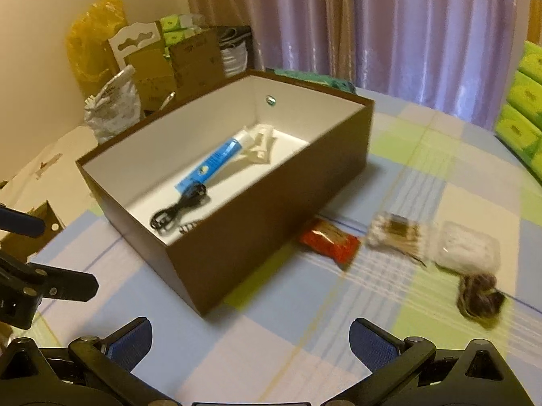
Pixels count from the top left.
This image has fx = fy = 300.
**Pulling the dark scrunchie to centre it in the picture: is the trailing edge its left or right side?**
Right.

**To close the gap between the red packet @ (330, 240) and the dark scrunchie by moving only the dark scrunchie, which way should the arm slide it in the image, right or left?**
Left.

